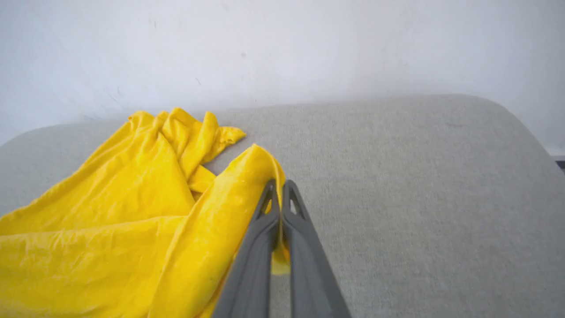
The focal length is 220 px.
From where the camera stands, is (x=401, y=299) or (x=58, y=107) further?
(x=58, y=107)

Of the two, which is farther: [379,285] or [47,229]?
[47,229]

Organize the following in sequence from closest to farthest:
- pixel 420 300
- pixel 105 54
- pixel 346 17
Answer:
pixel 420 300, pixel 346 17, pixel 105 54

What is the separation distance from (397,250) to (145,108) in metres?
0.649

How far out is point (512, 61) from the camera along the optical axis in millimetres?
387

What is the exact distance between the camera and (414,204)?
9.11 inches

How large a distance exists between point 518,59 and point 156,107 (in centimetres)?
80.4

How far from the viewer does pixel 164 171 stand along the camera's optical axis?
0.281m

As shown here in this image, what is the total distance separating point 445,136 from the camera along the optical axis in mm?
293

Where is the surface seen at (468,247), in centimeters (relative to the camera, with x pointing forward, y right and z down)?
(19.9, 17.8, 8.4)

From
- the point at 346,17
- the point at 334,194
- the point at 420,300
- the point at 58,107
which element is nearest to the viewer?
the point at 420,300

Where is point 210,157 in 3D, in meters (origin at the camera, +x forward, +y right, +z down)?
(0.312, -0.100, 0.000)

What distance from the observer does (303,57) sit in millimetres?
430

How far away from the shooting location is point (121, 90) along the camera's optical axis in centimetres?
54.7

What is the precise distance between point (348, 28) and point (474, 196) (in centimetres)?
32.1

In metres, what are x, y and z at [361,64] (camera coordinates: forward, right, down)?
(0.428, 0.159, -0.186)

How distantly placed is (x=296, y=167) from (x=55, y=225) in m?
0.323

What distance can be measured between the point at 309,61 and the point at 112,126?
1.405 feet

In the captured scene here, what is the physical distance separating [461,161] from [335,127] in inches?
6.45

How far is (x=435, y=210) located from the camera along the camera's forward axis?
0.225 metres

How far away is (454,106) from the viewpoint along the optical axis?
1.109ft

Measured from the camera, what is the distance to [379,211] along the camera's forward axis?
0.231 metres

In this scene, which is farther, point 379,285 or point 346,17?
point 346,17
